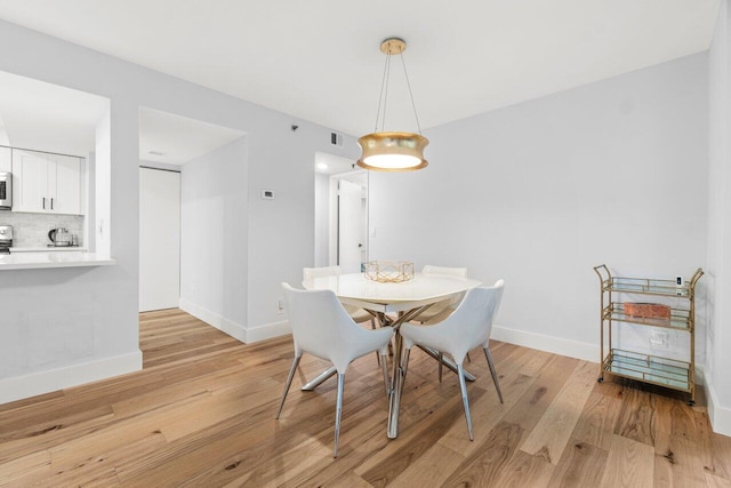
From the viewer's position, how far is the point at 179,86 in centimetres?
286

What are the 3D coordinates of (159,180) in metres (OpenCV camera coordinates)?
(-2.87, -0.89, 4.62)

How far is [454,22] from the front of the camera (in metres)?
2.09

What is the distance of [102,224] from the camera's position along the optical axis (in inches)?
108

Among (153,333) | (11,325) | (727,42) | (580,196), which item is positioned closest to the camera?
(727,42)

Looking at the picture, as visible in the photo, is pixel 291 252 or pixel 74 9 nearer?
pixel 74 9

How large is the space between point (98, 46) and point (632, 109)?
13.4 feet

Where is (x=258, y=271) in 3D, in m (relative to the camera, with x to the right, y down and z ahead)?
(-1.10, 0.28, 3.42)

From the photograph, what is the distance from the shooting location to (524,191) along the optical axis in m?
3.25

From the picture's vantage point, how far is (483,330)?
1.98 m

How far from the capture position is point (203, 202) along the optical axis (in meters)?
4.16

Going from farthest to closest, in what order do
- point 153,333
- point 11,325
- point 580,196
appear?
point 153,333, point 580,196, point 11,325

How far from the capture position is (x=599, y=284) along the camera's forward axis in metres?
2.83

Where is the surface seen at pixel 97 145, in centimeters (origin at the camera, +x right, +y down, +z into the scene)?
(-245, -90, 304)

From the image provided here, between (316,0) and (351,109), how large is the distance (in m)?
1.57

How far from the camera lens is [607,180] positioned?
109 inches

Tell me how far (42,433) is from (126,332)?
878 millimetres

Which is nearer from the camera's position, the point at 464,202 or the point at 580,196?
the point at 580,196

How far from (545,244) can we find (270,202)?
9.04 feet

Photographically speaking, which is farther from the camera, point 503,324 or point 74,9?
point 503,324

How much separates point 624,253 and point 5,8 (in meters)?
4.56

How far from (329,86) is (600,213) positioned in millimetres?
2587

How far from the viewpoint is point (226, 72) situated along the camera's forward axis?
9.00 ft
